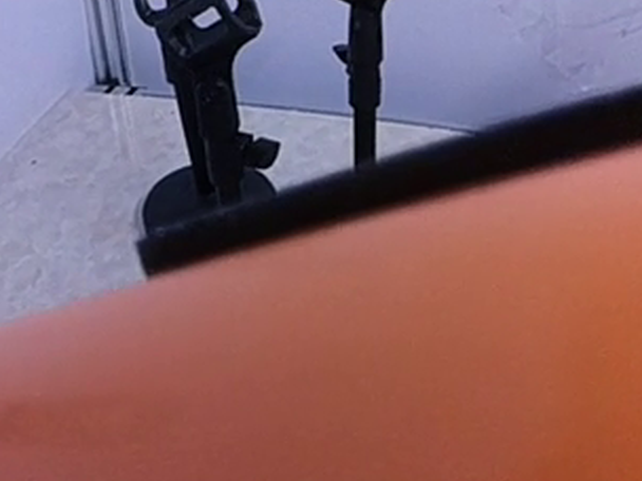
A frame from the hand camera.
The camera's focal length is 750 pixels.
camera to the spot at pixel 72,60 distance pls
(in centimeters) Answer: Roughly 79.7 centimetres from the viewpoint.
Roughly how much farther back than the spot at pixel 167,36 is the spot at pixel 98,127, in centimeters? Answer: That's about 34.6 centimetres.
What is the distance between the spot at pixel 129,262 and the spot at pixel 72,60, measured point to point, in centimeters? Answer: It's about 33.9 centimetres.
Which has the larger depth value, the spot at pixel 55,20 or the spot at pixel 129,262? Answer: The spot at pixel 55,20 sits farther back.
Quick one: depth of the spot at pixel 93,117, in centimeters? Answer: I'd estimate 75.4 centimetres.
